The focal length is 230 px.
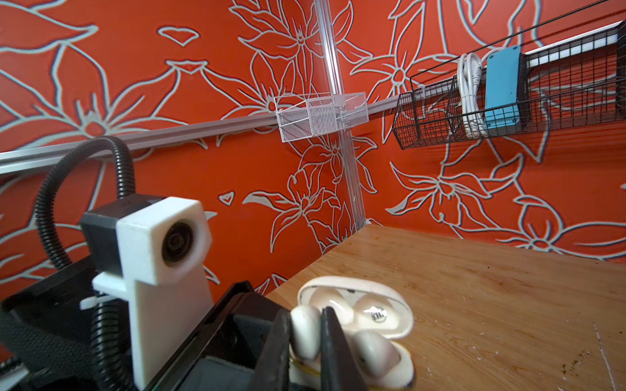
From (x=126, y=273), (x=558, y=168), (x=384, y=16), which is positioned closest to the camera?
(x=126, y=273)

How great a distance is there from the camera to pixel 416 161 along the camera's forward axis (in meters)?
0.713

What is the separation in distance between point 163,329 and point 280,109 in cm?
63.3

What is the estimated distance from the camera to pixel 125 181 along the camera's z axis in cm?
14.4

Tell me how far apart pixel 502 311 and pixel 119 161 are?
56.8 cm

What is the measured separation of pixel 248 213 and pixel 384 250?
40.8 cm

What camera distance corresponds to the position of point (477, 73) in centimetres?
47.4

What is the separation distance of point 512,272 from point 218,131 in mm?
714

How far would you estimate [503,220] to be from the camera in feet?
1.964

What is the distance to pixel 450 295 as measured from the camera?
0.469 meters

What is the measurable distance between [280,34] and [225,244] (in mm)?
601

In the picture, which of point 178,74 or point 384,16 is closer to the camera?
point 178,74

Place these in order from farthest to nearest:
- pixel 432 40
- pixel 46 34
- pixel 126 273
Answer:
1. pixel 432 40
2. pixel 46 34
3. pixel 126 273

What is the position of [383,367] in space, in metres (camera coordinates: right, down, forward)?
(0.026, 0.060, 0.088)

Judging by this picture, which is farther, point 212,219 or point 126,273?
point 212,219

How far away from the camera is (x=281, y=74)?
68.7 centimetres

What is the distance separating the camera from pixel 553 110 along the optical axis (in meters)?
0.474

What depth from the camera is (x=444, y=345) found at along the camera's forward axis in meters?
0.375

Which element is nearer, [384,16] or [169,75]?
[169,75]

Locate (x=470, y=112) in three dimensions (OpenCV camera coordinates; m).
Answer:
(0.310, -0.156, 0.457)

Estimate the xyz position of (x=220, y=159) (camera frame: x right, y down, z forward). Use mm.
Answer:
(-239, -88, 573)

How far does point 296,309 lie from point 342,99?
63.5 centimetres

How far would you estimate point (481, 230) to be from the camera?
63.9 centimetres
